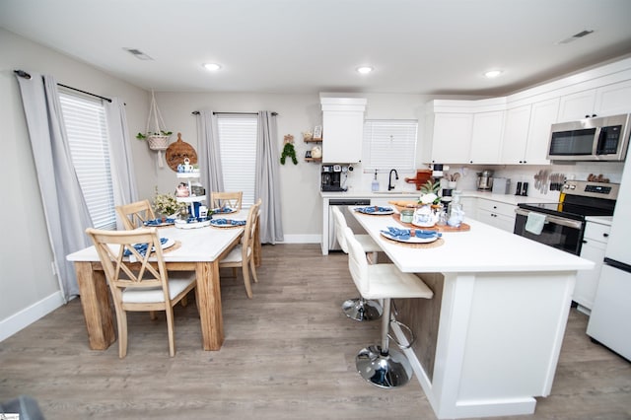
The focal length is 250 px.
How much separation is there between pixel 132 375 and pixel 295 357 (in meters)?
1.10

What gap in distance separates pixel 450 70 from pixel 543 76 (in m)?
1.29

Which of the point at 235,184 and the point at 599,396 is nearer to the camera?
the point at 599,396

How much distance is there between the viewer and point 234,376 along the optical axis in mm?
1725

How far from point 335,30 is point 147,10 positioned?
4.58 ft

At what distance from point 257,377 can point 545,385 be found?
1708mm

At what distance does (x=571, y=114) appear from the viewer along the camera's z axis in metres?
2.71

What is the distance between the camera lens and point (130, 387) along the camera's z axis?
5.33 ft

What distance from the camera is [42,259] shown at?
94.1 inches

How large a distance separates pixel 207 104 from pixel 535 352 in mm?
4658

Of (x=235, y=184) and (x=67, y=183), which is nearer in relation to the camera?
(x=67, y=183)

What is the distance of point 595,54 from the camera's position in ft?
8.30

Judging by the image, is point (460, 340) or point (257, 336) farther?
point (257, 336)

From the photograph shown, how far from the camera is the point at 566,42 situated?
228 centimetres

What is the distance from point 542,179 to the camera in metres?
3.38

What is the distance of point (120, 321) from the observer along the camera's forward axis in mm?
1816

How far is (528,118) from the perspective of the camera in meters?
3.22

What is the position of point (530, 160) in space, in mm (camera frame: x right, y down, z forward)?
(2720, -629, 3217)

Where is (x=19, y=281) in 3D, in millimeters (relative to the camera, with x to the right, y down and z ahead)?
(-2564, 619, 2205)

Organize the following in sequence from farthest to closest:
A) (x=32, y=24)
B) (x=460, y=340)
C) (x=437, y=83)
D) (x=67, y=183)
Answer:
(x=437, y=83)
(x=67, y=183)
(x=32, y=24)
(x=460, y=340)

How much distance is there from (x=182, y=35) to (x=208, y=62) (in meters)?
0.63

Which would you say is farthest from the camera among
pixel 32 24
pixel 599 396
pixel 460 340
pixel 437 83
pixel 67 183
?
pixel 437 83

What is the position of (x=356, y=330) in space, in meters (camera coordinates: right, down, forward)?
(0.35, 1.03, 2.18)
